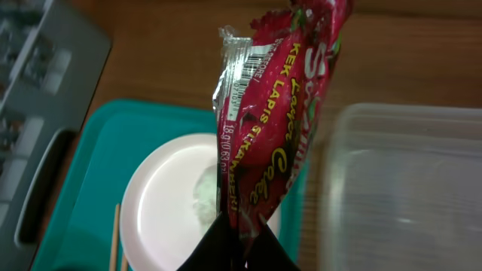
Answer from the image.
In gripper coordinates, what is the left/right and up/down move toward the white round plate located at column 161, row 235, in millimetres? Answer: Left: 93 mm, down: 158 mm.
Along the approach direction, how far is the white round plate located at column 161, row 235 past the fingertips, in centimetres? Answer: 14 cm.
